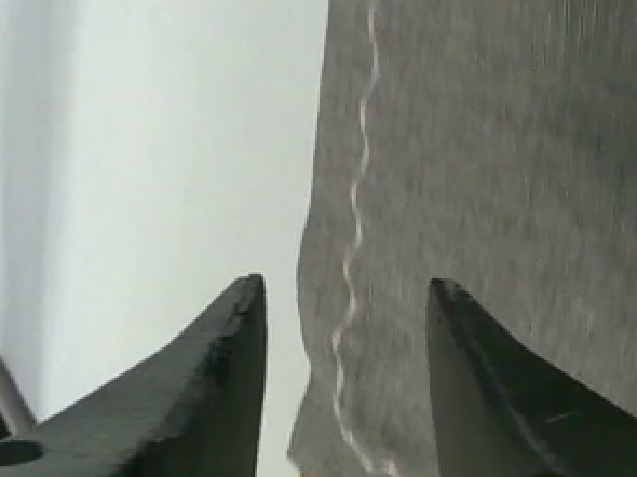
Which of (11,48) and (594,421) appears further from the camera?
(11,48)

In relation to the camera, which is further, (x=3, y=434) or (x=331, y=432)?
(x=3, y=434)

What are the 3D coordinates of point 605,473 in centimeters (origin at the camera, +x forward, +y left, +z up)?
(6.7, -2.3, -1.9)

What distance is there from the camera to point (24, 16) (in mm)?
418

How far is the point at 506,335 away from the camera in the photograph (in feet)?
0.37

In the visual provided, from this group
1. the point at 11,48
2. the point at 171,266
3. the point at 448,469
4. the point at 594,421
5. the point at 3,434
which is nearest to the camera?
the point at 594,421

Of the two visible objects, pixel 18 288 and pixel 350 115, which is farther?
pixel 18 288

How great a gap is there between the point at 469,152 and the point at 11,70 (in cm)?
32.7

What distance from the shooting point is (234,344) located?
11.1 cm

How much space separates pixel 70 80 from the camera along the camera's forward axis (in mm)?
386

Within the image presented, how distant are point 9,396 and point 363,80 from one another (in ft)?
1.36

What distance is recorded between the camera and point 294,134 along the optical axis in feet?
0.83

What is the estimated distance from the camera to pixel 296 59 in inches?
9.62

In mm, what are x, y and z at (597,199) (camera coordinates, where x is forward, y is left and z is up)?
(170, -57, 8)

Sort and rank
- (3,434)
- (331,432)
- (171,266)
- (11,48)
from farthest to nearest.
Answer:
(3,434) → (11,48) → (171,266) → (331,432)

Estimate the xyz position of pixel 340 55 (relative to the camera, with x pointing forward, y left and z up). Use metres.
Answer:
(0.229, -0.006, 0.050)

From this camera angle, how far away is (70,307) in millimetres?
439

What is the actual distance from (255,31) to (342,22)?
0.139 ft

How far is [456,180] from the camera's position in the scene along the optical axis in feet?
0.66

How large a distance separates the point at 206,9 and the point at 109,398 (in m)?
0.21

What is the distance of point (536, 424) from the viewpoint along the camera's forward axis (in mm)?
83

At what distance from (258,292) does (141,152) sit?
215 mm

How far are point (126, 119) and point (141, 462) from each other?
287mm
